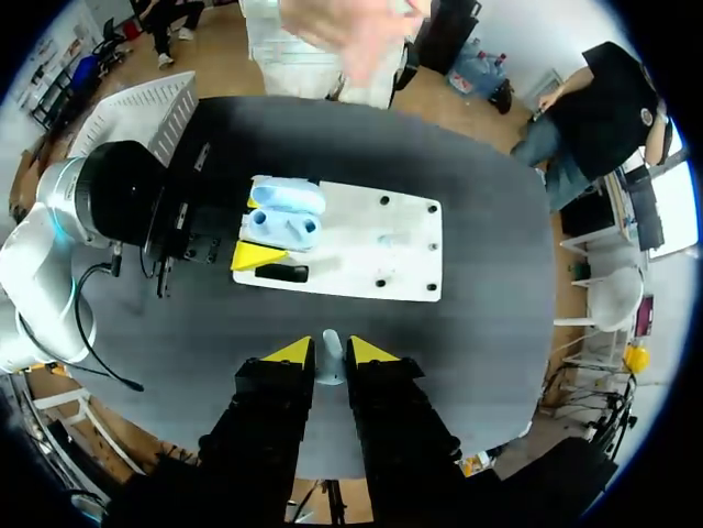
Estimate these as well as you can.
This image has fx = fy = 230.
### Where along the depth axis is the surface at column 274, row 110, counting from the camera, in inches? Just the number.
13.7

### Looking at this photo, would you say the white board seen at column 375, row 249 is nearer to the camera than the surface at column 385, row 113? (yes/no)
Yes.

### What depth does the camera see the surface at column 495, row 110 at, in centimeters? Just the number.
140.0

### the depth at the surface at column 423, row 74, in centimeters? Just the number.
136.4

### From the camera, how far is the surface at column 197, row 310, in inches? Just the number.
11.2

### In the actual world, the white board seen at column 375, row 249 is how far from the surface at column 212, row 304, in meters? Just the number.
0.242

